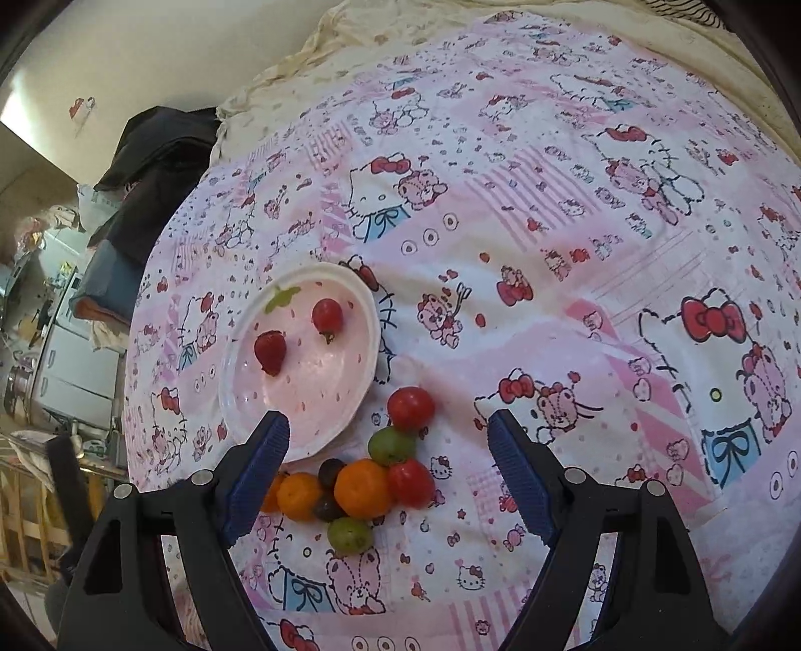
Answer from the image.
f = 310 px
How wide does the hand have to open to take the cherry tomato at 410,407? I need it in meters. 0.032
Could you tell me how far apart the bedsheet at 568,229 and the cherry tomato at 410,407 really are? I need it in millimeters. 175
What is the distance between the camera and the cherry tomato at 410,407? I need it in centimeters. 20.3
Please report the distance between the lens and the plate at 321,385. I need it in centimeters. 27.9
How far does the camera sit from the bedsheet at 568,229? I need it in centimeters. 19.2
